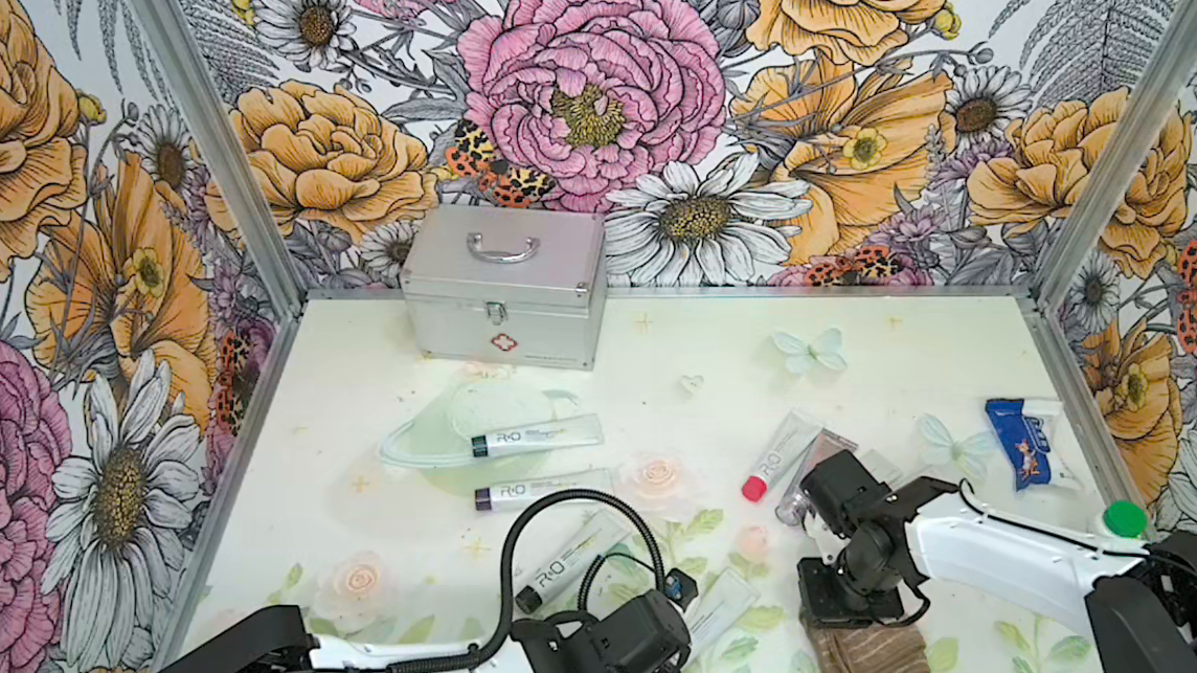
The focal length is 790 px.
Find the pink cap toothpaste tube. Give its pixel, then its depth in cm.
(797, 432), 106.6 cm
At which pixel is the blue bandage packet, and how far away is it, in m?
(1026, 445), 1.019 m
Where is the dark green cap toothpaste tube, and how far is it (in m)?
(555, 434), 1.054 m
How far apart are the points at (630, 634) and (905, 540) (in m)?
0.239
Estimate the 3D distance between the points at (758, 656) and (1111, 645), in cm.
46.4
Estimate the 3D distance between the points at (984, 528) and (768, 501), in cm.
42.1
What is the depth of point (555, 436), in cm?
105.2
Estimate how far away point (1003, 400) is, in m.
1.067
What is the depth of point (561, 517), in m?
0.972
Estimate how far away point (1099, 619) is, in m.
0.476
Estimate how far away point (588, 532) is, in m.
0.967
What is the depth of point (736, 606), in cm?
90.2
